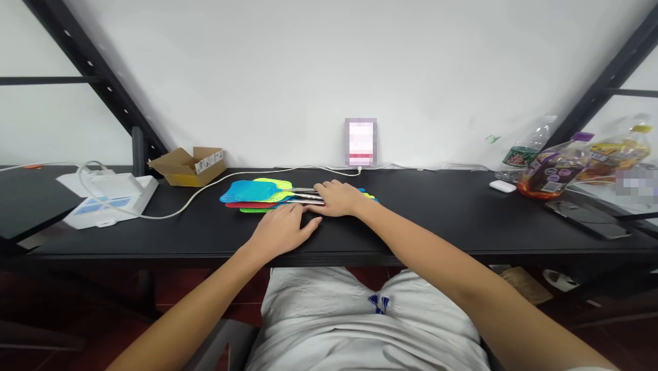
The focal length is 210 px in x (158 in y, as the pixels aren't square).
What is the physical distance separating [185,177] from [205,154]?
15.1 centimetres

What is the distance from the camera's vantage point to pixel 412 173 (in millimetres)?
652

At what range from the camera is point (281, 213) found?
14.78 inches

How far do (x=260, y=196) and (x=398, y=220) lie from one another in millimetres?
293

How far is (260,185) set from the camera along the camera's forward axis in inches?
19.74

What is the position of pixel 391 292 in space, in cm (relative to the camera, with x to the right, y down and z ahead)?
(13.3, 30.1, 41.4)

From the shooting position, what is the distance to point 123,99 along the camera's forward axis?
584 mm

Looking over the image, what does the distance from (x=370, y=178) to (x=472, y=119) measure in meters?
0.363

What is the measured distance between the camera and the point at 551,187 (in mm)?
431

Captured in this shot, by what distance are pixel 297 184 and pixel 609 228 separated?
0.741 metres

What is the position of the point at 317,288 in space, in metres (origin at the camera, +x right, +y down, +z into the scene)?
(-0.022, 0.288, 0.433)

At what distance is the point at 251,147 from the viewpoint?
673 millimetres

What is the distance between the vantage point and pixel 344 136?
60.6 centimetres

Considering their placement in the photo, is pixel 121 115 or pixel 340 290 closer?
pixel 340 290

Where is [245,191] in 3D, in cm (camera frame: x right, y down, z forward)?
(-17.7, 1.9, 47.7)

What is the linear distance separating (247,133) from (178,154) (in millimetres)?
190

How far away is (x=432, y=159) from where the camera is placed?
64.1 cm

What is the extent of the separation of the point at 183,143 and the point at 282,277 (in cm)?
57.3

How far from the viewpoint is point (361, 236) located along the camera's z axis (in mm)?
397
